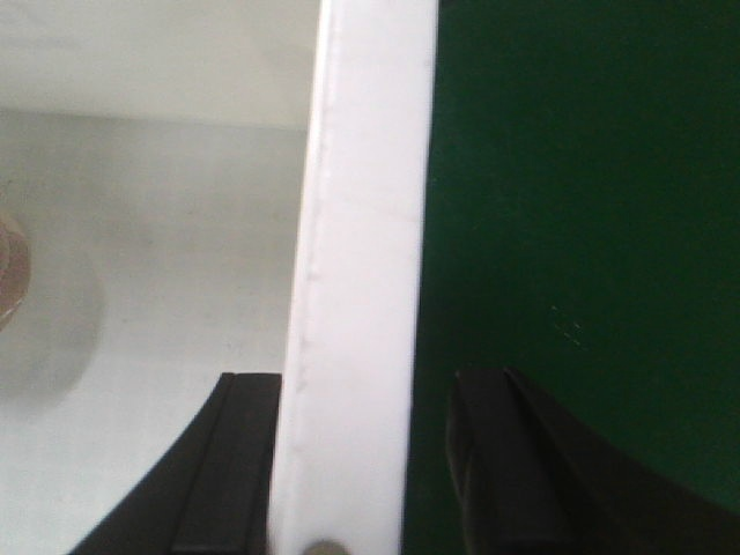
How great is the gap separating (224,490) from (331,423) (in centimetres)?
1.7

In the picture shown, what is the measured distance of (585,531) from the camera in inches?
2.90

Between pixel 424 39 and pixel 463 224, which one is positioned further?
pixel 463 224

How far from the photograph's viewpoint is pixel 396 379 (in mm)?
89

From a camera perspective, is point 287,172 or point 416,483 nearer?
point 287,172

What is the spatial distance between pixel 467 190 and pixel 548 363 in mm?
133

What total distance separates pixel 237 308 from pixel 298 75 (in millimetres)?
123

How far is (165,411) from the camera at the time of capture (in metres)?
0.287

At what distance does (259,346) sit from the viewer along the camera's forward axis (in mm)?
293

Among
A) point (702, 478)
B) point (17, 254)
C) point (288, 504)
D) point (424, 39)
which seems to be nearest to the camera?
point (288, 504)

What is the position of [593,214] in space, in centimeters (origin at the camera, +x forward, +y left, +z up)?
(40.4, -15.5, 3.2)

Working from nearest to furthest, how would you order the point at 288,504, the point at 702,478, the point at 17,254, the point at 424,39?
the point at 288,504 → the point at 424,39 → the point at 17,254 → the point at 702,478

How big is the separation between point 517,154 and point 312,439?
1.220ft

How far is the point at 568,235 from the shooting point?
0.400 meters

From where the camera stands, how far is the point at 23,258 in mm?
302

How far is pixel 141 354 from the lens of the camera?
293 mm

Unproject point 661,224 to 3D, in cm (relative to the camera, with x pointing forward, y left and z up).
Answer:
(39.9, -19.9, 2.4)

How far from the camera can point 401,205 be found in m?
0.096

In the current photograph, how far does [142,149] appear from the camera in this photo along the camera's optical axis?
1.024ft

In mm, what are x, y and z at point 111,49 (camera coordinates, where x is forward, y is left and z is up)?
(237, 107, 87)

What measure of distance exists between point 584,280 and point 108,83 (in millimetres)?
309

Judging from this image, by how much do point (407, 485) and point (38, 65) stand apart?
0.287m

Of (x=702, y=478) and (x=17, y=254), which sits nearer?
(x=17, y=254)
